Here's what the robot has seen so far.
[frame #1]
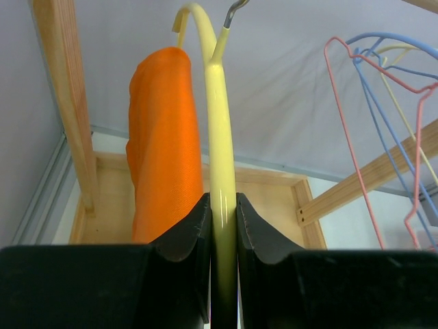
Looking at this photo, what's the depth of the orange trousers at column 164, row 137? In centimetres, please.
24 cm

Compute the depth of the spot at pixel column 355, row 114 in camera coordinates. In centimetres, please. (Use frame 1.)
68 cm

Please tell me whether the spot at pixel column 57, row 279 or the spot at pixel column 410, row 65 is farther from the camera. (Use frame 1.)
the spot at pixel column 410, row 65

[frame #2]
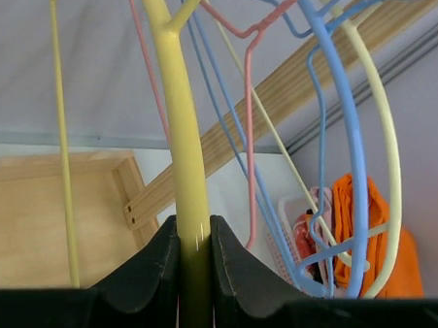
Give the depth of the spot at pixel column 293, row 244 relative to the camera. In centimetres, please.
74 cm

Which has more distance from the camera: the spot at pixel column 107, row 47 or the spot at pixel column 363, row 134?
the spot at pixel column 363, row 134

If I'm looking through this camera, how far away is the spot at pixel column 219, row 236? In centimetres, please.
12 cm

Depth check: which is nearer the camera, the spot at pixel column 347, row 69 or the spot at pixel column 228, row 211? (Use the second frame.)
the spot at pixel column 347, row 69

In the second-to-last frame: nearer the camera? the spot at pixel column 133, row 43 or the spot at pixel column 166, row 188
the spot at pixel column 166, row 188

